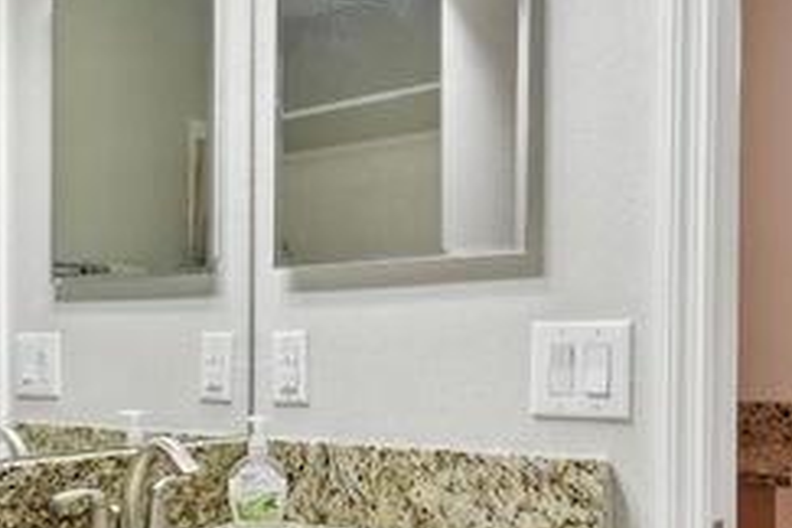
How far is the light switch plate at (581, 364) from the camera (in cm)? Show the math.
Edge pixels: (529, 369), (631, 369)
Real span: about 13.2 cm
Apparent span = 631 - 529 = 102 px
Focal length: about 930 px
Depth = focal length * real span / apparent span = 930 * 13.2 / 102 = 120.4 cm
